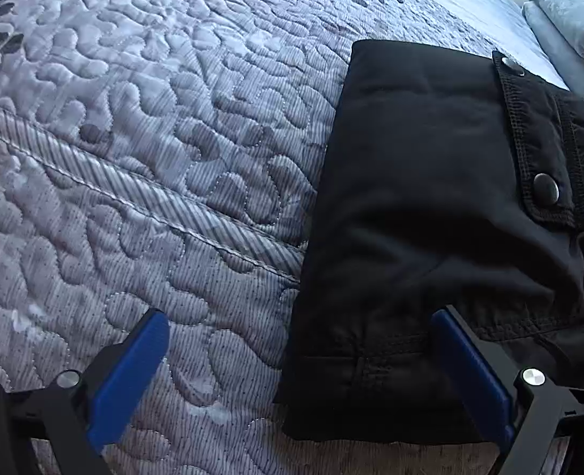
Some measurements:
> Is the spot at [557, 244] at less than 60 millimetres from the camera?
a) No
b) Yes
a
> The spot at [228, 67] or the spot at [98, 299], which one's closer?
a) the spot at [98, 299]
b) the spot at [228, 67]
a
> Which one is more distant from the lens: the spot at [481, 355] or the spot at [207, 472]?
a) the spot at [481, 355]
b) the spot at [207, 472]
b
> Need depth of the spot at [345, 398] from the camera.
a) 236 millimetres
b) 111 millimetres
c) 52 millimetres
b
